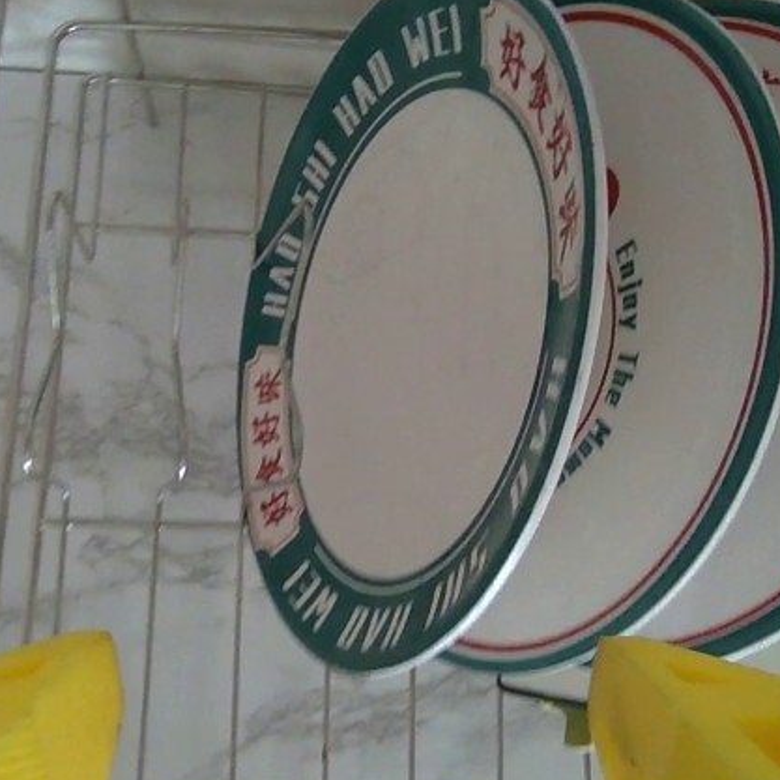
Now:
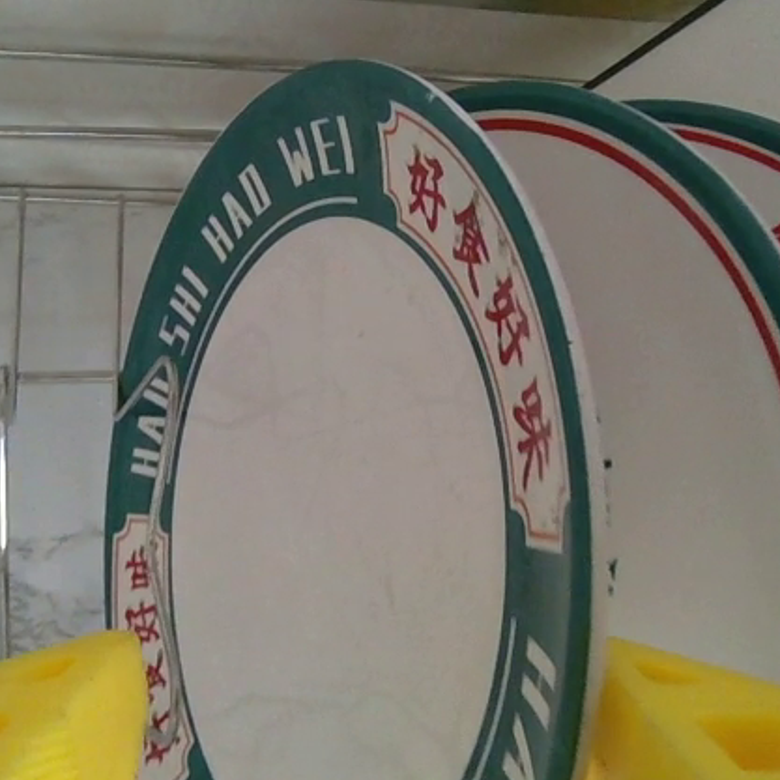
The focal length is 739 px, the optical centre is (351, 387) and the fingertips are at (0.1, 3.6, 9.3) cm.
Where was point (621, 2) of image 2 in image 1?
out of view
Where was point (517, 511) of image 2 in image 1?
[555, 279]
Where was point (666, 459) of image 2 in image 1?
[681, 274]
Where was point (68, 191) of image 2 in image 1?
[219, 84]
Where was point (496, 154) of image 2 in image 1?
[560, 21]
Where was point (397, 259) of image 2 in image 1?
[488, 116]
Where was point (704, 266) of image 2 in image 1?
[720, 118]
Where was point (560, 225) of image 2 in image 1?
[622, 95]
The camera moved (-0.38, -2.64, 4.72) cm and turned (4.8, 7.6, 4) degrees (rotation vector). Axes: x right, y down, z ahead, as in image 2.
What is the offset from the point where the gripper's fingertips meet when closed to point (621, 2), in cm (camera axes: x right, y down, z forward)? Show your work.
Match in image 1: out of view, so can't triangulate
Depth by eye ~ 20.2 cm
Right of the camera ~ 7.5 cm
Down from the camera ~ -10.7 cm
From the fingertips = (right, down, depth) - fingertips = (7.5, -10.7, 20.2) - (0.1, 3.6, 9.3) = (7.4, -14.3, 10.9) cm
Would closing now pinch that exact spot? no
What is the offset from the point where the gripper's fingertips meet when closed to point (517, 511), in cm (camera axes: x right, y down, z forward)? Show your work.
Match in image 1: (555, 279)
Lens distortion: small
Without the rotation = (555, 279) rotated by (-4.8, -7.6, -4) degrees = (446, 334)
Disparity in y = 334 - 511 = -177 px
Pixels from centre = 334 - 387 = -53 px
Depth = (focal length * move down - pixels from centre * move ahead) / disparity = (739 * (-2.64) - (-53) * 4.72) / (-177) = (-1950.96 - (-250.16)) / (-177) = -1700.8 / (-177) = 9.6 cm
Right of the camera = (x - centre x) * depth / focal length = (517 - 351) * 9.6 / 739 = 2.2 cm
Down from the camera = (y - centre y) * depth / focal length = (511 - 387) * 9.6 / 739 = 1.6 cm
From the fingertips = (right, down, depth) - fingertips = (2.2, 1.6, 9.6) - (0.1, 3.6, 9.3) = (2.1, -2.0, 0.3) cm
Would closing now pinch that exact spot? maybe
